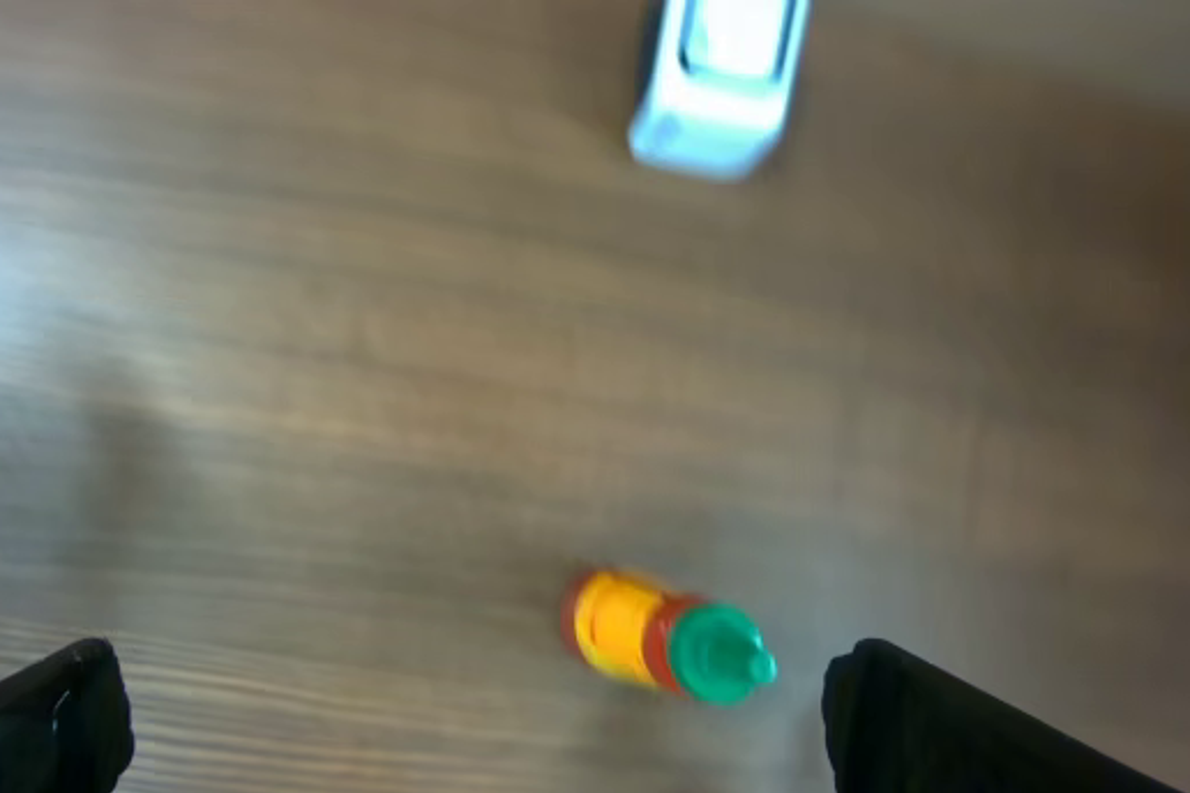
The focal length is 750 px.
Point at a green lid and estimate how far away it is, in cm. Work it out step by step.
Location: (720, 658)
Edges: (677, 674), (759, 633)
Size in pixels = √((759 - 677)² + (674 - 633)²) = 92 px
Actual size ≈ 3.9 cm
Distance = focal length · actual size / size in pixels = 750 · 3.9 / 92 = 31.8 cm
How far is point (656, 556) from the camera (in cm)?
47.3
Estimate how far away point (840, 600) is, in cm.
49.2
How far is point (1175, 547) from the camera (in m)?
0.549
